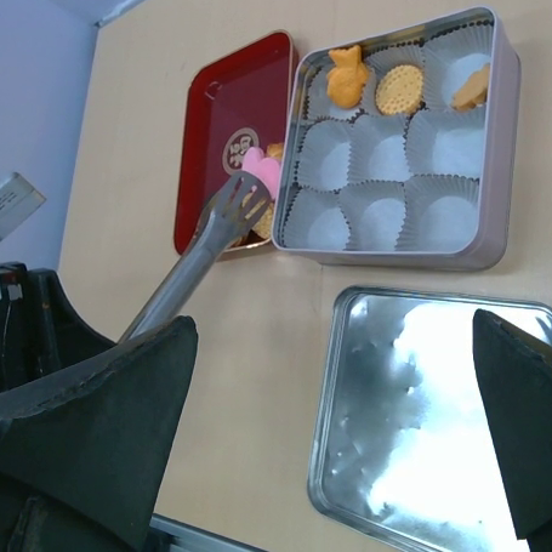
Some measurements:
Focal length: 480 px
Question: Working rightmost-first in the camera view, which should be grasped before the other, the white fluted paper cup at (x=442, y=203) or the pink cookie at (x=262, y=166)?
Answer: the white fluted paper cup

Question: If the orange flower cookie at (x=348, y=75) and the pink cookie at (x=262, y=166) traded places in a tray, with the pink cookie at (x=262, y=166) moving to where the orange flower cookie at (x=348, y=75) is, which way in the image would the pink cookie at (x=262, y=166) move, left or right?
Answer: right

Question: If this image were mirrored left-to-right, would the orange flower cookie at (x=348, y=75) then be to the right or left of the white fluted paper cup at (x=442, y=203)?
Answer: right

